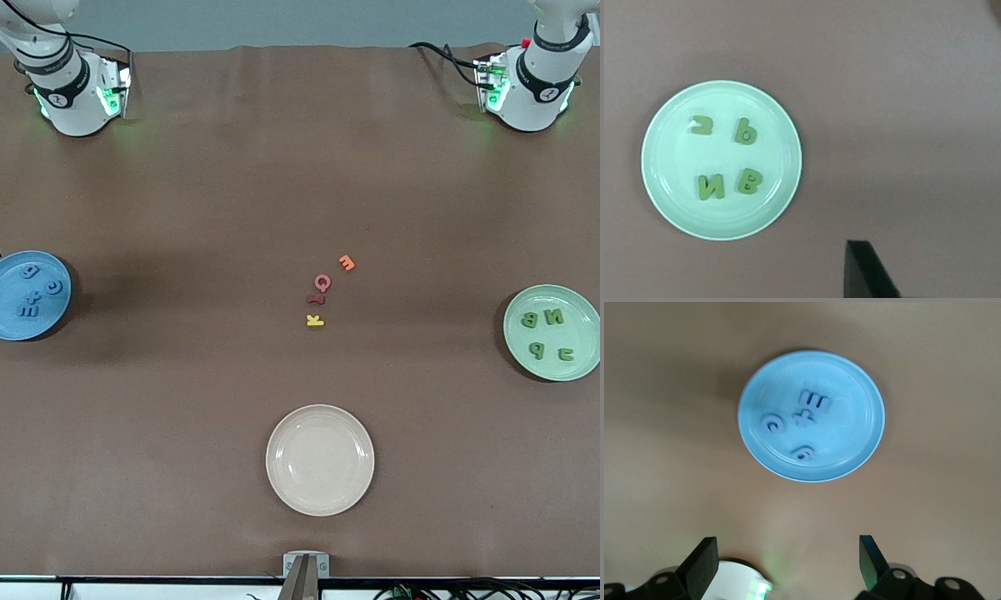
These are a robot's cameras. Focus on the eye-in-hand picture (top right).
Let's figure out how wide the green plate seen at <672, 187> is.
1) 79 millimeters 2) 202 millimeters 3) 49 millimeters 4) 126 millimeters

2)

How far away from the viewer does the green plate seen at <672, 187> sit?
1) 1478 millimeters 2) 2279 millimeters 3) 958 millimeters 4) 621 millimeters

4)

